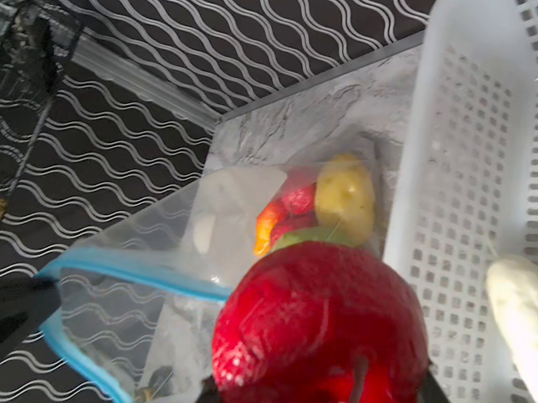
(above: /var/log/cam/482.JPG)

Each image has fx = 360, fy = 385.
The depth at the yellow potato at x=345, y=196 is 35.7 cm.
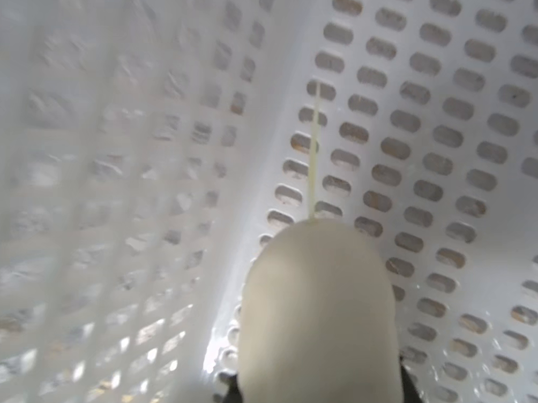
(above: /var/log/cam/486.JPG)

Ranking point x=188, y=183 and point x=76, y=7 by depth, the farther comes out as point x=188, y=183.
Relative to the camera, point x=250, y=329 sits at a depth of 8.4 cm.
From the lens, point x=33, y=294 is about 8.2 cm away.
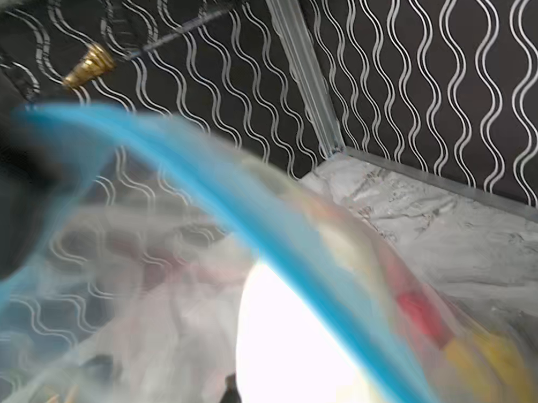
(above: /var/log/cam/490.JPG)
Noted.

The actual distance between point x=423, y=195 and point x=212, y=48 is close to 38.7 cm.
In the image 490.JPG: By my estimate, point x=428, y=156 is 51.0 cm from the camera.
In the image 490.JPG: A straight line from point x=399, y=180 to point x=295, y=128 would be 25.0 cm long.
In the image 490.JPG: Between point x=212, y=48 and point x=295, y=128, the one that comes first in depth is point x=212, y=48.
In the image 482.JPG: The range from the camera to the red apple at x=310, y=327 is 7.7 cm.
